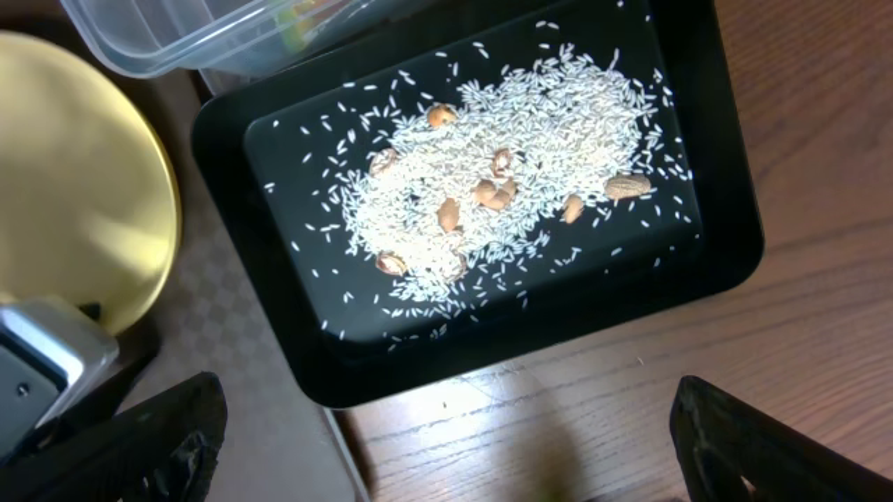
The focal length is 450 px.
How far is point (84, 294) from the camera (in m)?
0.30
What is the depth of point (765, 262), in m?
0.28
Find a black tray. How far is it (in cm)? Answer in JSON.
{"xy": [609, 290], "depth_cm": 28.6}
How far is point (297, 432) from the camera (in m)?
0.32
